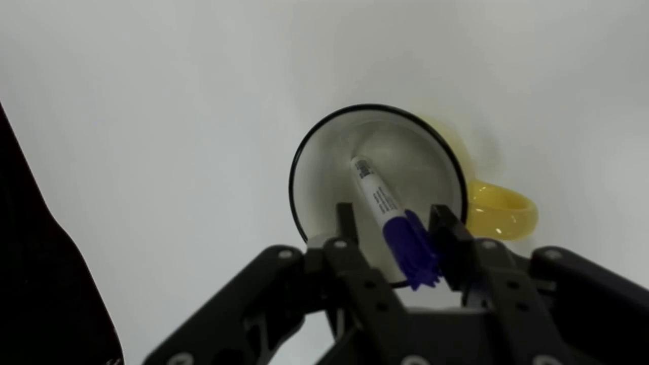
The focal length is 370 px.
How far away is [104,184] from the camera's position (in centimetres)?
43.2

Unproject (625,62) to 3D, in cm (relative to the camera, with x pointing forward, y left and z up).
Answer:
(20.4, -16.4, 6.7)

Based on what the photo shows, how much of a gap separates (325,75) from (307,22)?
0.138ft

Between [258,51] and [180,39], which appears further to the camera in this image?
[180,39]

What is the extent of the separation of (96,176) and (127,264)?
110 mm

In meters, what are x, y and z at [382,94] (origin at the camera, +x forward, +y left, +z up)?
(0.266, -0.040, 0.065)

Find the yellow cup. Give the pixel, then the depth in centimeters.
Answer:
[418, 161], 24.7 centimeters

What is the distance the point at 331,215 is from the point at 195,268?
0.724ft

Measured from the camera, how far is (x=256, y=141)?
32.3 cm

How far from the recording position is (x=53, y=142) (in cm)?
46.2

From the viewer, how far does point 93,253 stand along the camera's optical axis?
47.3cm

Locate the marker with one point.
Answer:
[377, 195]

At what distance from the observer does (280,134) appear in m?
0.31

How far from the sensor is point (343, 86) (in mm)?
278

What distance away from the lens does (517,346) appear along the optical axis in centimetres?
7.4

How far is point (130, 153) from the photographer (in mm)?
401

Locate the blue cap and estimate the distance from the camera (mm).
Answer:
[405,245], 162 mm

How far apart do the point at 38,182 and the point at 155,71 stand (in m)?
0.28

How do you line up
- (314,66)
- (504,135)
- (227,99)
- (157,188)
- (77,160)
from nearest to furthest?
(504,135) < (314,66) < (227,99) < (157,188) < (77,160)

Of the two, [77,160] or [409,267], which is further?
[77,160]
